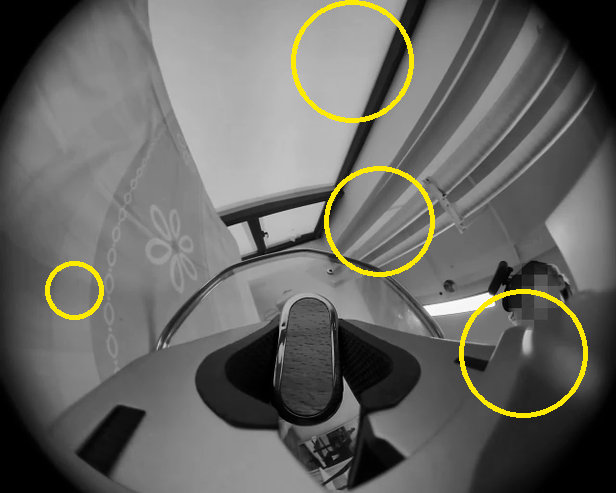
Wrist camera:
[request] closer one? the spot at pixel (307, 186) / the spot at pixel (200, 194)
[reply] Going with the spot at pixel (200, 194).
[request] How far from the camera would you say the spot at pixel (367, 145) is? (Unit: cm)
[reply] Close to 95.3 centimetres.
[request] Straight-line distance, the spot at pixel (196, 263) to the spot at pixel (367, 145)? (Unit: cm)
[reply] approx 129.0 centimetres
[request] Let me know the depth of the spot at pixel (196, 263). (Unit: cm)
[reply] The camera is 28.9 centimetres from the spot at pixel (196, 263).
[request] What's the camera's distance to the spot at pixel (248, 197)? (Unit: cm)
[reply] Approximately 109.4 centimetres.
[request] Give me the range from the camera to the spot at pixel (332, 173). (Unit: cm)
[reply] Looks like 125.2 centimetres.
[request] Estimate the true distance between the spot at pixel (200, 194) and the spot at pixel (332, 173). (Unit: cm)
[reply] roughly 113.8 centimetres
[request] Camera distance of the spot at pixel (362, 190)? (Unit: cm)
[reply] Its depth is about 117.2 centimetres.
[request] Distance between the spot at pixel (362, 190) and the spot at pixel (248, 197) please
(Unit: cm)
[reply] Around 96.2 centimetres.
